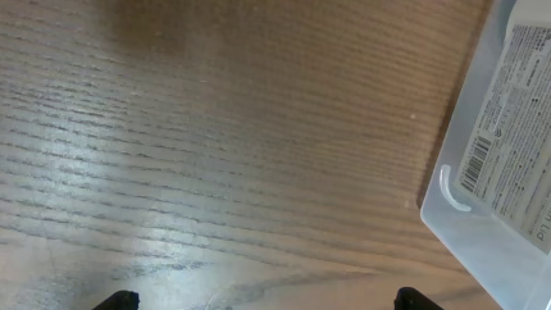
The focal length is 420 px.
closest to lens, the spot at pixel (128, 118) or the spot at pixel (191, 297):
The spot at pixel (128, 118)
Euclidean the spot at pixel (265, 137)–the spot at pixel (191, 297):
0.099 meters
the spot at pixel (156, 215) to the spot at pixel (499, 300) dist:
0.151 meters
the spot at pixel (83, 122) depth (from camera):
0.173 meters
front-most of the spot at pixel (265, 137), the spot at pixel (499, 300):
The spot at pixel (499, 300)
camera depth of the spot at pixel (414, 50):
0.203 meters
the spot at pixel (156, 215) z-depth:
0.200 meters
